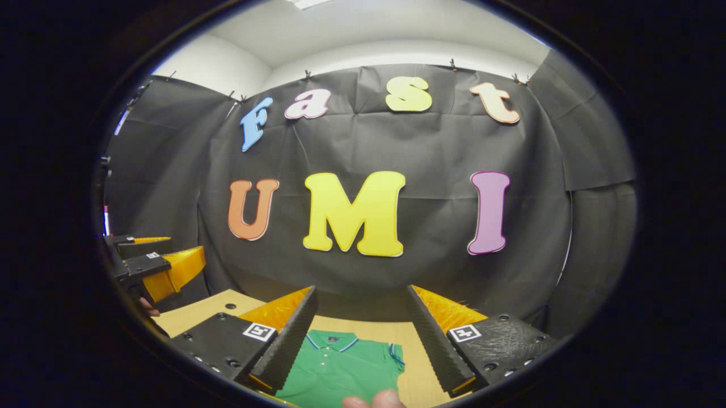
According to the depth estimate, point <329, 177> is 63.1 cm from the camera.
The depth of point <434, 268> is 52.2 cm.
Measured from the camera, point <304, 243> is 61.1 cm away.
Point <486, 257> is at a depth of 49.2 cm.
